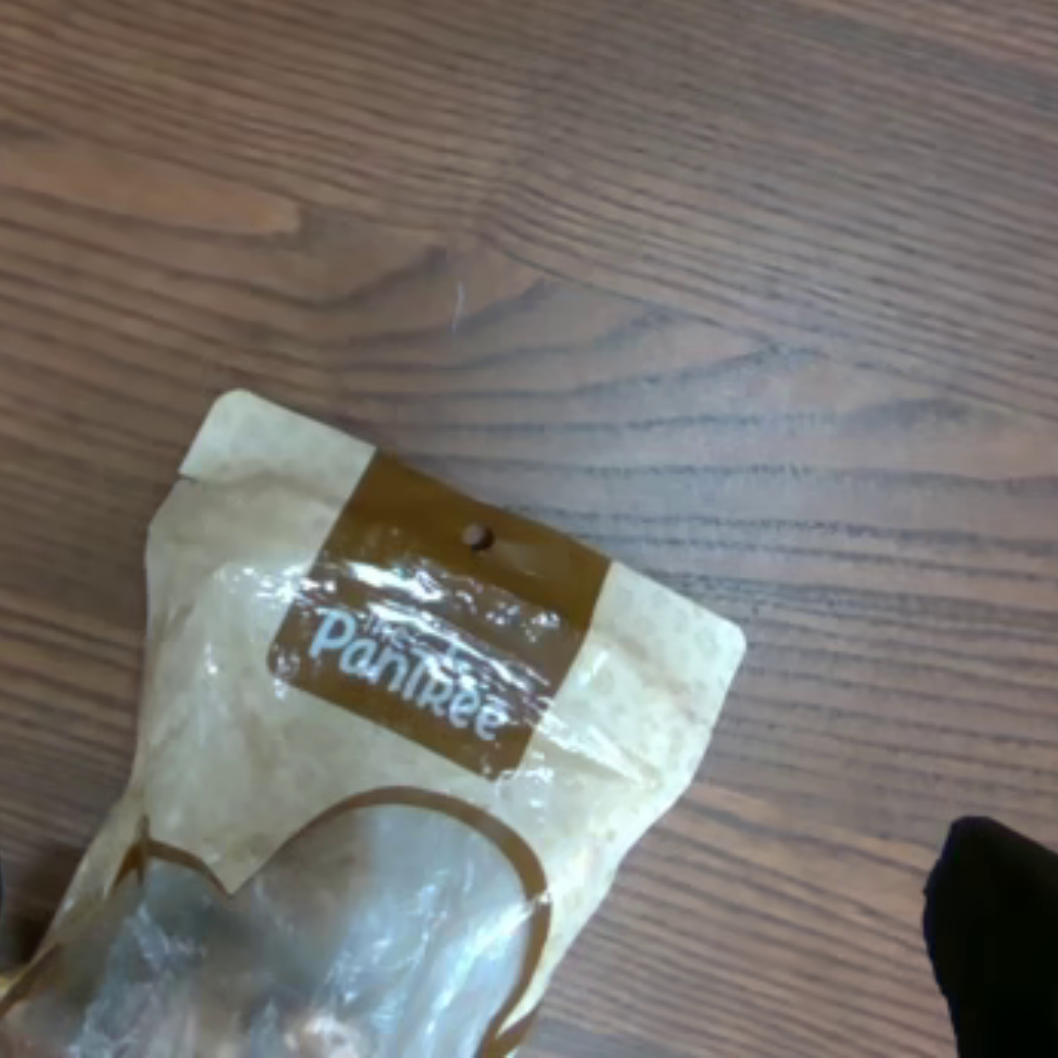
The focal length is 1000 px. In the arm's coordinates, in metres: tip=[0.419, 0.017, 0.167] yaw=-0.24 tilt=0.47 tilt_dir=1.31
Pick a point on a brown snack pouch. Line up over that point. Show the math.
Brown snack pouch: pixel (435, 692)
Where the gripper would land: (441, 650)
Offset right in the picture ≈ -0.002 m
Offset up in the picture ≈ -0.011 m
Picture right, in the arm's axes = (cos(yaw), sin(yaw)) = (cos(-0.24), sin(-0.24)) = (0.971, -0.238)
Picture up, in the arm's axes = (-sin(yaw), cos(yaw)) = (0.238, 0.971)
Move = offset right · picture right + offset up · picture up = -0.002 · (0.971, -0.238) + (-0.011) · (0.238, 0.971) = (-0.005, -0.010) m
Target = tip + move = (0.419, 0.017) + (-0.005, -0.010) = (0.414, 0.007) m
Length of the move = √((-0.005)² + (-0.010)²) = 0.011 m
Lined up before the move (within 0.02 m)? 0.011 < 0.02, so yes
